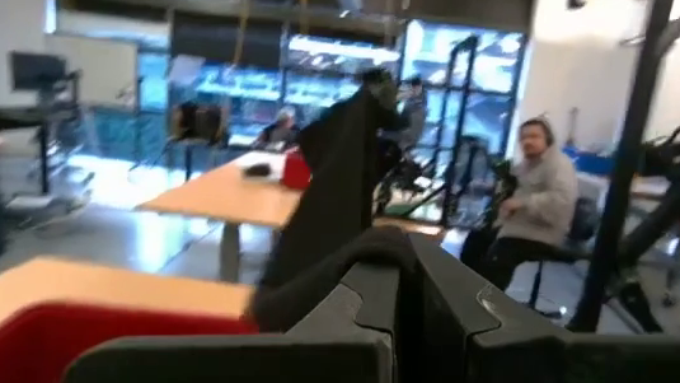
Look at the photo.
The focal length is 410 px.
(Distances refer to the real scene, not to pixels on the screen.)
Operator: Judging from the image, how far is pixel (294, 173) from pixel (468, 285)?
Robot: approx. 65.5 in
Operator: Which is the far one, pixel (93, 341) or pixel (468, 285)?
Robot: pixel (93, 341)
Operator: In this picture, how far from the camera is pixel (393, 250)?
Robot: approx. 3.6 in
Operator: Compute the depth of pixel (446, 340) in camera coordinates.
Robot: approx. 2.7 in
